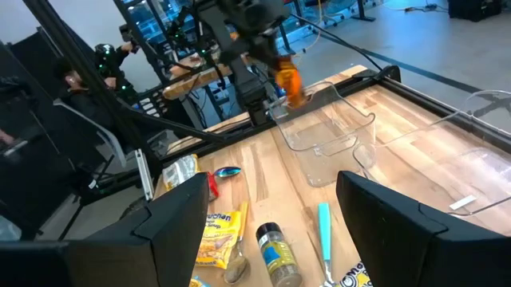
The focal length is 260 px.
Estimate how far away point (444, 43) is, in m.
2.697
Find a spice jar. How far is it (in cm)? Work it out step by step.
Position in the image: (275, 250)
Edge pixels: (264, 261), (290, 251)
Apparent size = sqrt((290 - 264)^2 + (261 - 251)^2) = 28 px
Actual size ≈ 4.2 cm
Distance from the camera = focal length * actual size / apparent size = 260 * 4.2 / 28 = 39.0 cm
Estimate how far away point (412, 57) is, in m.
2.713
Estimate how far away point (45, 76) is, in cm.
297.4
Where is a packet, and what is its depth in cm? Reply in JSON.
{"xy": [222, 222], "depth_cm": 50.1}
